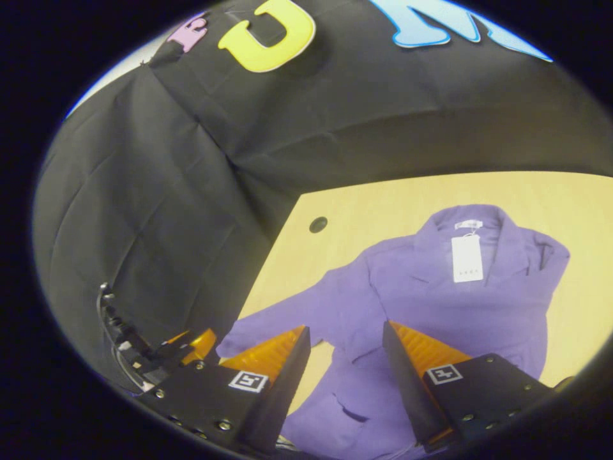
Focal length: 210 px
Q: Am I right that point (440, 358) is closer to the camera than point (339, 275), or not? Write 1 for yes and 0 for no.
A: 1
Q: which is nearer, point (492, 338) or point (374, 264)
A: point (492, 338)
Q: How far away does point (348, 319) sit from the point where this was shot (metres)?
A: ~0.311 meters
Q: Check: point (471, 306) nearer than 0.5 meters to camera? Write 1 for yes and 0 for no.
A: 1
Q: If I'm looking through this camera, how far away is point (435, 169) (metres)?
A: ~0.412 meters
